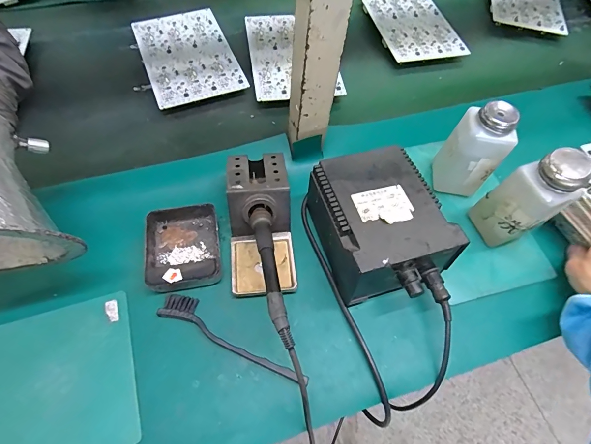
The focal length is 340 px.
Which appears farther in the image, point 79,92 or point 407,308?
point 79,92

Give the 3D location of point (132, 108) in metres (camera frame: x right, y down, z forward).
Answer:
(-0.245, -0.170, 0.505)

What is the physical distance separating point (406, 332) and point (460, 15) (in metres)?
0.606

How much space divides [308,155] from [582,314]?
0.336 metres

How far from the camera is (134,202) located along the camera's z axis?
0.418 meters

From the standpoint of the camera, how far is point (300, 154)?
44.2 cm

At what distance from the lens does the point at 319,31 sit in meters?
0.306

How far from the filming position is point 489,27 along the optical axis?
2.046 ft

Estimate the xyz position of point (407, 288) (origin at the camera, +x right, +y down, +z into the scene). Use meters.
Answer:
(0.110, 0.065, 0.331)

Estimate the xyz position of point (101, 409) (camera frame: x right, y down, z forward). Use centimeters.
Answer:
(-18.0, 17.3, 31.2)

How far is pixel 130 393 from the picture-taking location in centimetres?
32.0

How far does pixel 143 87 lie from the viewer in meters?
0.516

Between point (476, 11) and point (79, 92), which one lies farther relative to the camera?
point (476, 11)

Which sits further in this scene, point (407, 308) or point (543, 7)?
point (543, 7)

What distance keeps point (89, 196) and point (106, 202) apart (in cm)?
2.1

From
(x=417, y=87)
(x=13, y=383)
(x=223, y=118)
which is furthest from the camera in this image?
(x=417, y=87)

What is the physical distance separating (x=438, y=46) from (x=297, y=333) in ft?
1.743

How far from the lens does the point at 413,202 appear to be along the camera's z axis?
341mm

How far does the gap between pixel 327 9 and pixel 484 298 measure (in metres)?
0.340

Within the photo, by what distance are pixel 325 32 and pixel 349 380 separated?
0.334 m

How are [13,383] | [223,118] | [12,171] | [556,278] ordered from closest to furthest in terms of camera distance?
[12,171], [13,383], [556,278], [223,118]

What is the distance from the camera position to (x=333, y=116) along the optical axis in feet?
1.715

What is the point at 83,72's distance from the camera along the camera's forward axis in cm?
53.6
